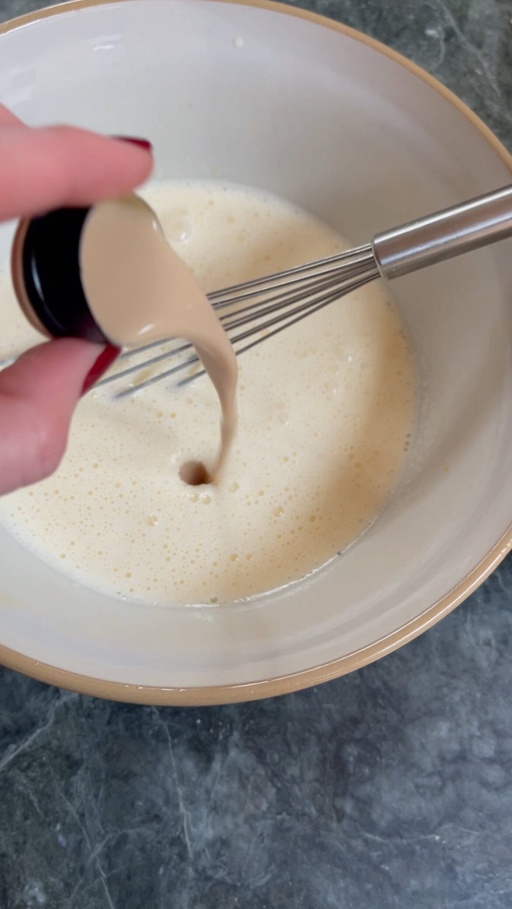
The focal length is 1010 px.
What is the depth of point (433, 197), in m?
0.38
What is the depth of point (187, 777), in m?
0.35
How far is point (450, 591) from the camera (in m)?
0.30
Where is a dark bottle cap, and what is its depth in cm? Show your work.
Location: (54, 275)
Endpoints: (43, 215), (66, 336)
Size in pixels = sqrt((66 - 43)**2 + (336 - 215)**2) = 123 px
True size ~ 3.3 cm
Depth = focal length * true size / size in pixels = 1010 * 3.3 / 123 = 27.1 cm
